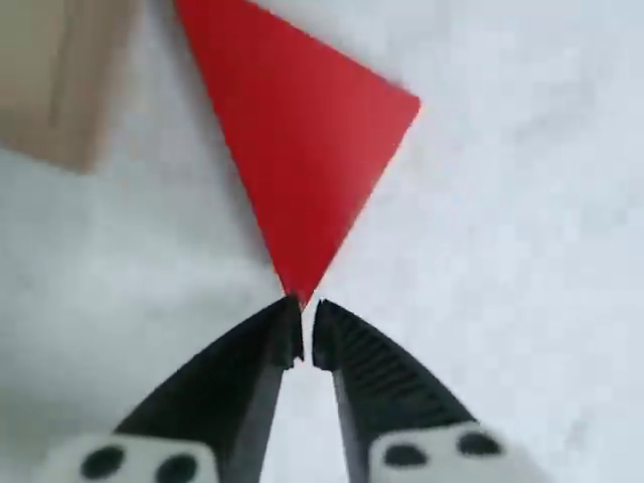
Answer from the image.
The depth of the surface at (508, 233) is 13.8cm.
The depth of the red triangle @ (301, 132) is 12.0cm.
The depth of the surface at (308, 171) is 12.3cm.
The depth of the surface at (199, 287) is 14.4cm.
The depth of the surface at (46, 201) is 13.2cm.
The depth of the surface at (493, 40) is 11.8cm.
